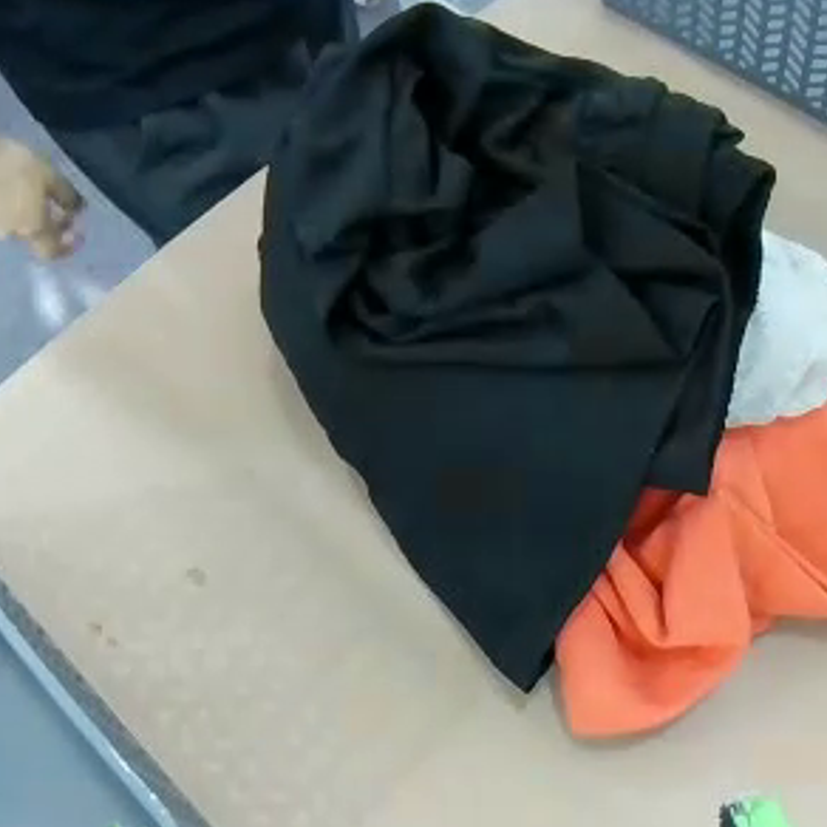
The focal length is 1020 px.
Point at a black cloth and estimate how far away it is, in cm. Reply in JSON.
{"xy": [514, 250], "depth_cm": 37.6}
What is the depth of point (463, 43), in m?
0.410
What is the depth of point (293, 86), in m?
0.803
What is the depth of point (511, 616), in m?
0.429
